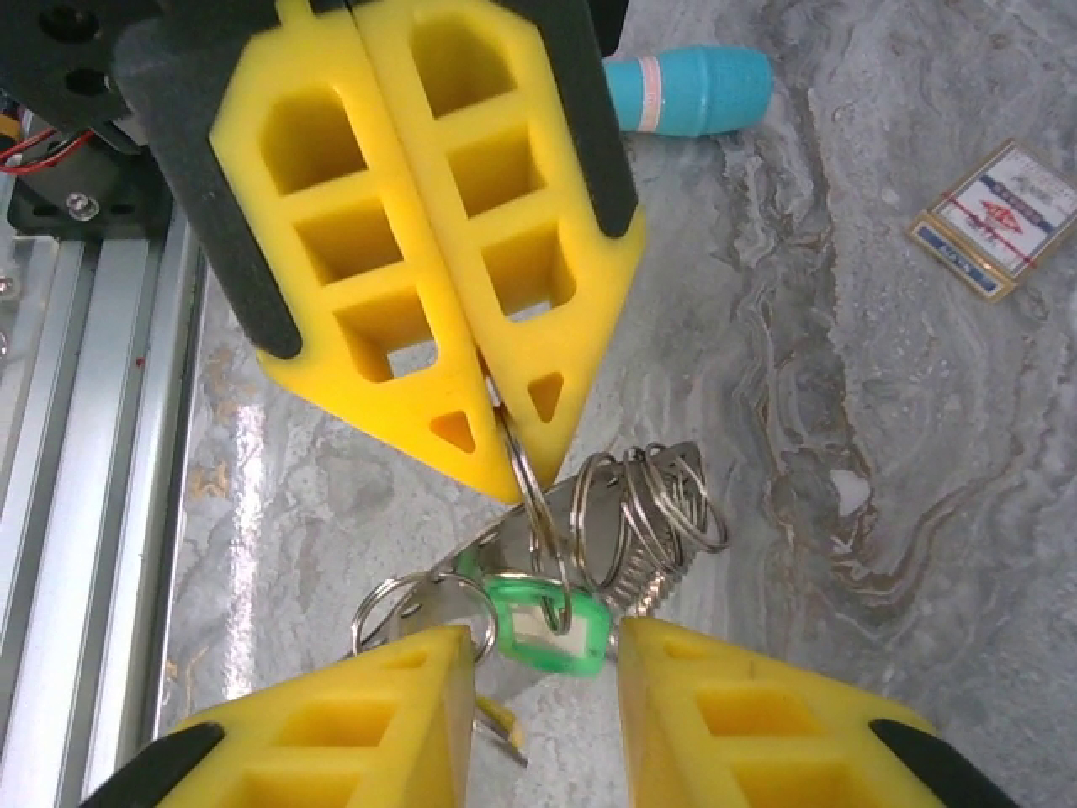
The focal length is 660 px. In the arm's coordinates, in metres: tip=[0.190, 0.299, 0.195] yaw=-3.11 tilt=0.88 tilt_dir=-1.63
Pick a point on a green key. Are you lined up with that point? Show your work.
Green key: at (539, 627)
Going straight down, the gripper lands at: (533, 663)
Offset right in the image ≈ 0.000 m
Offset up in the image ≈ 0.006 m
Image right, in the arm's axes = (cos(yaw), sin(yaw)) = (cos(-3.11), sin(-3.11)) = (-1.000, -0.032)
Image up, in the arm's axes = (-sin(yaw), cos(yaw)) = (0.032, -1.000)
Move = offset right × image right + offset up × image up = 0.000 × (-1.000, -0.032) + 0.006 × (0.032, -1.000) = (0.000, -0.006) m
Goal = tip + move = (0.190, 0.299) + (0.000, -0.006) = (0.190, 0.293) m
Distance to move = √(0.000² + (-0.006)²) = 0.006 m
Lined up (within 0.02 m)? 0.006 < 0.02, so yes
